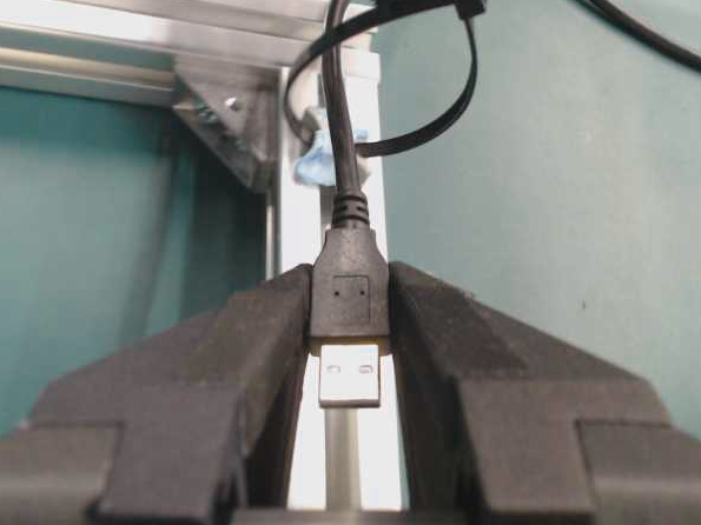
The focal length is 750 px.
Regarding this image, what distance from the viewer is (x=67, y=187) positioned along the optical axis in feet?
0.71

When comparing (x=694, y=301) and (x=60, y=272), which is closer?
(x=60, y=272)

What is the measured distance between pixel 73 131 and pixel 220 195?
0.05 m

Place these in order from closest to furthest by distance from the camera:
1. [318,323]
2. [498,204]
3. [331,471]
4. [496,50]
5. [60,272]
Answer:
[318,323]
[331,471]
[60,272]
[498,204]
[496,50]

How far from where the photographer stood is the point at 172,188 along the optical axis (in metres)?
0.23

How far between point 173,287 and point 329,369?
97 mm

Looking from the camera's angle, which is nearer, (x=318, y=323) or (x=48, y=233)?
(x=318, y=323)

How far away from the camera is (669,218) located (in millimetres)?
281

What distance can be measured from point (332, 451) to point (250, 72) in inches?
4.46

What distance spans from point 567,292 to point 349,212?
5.14 inches

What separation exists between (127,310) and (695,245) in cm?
22.2

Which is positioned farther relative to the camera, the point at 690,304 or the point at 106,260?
the point at 690,304

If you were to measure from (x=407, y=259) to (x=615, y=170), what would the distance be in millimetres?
99

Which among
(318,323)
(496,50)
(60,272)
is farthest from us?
(496,50)

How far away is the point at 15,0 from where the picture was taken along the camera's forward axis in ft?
0.69

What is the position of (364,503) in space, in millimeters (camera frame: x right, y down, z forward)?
(3, 55, 173)

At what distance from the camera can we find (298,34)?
0.749 ft

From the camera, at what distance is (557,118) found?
287 millimetres

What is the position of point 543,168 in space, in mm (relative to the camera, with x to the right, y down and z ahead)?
(70, -34, 274)

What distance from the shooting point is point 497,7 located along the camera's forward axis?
1.002 ft

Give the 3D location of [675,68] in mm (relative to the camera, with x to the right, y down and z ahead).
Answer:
(138, -82, 321)

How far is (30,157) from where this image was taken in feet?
0.72

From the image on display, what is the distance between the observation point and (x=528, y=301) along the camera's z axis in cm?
13.4
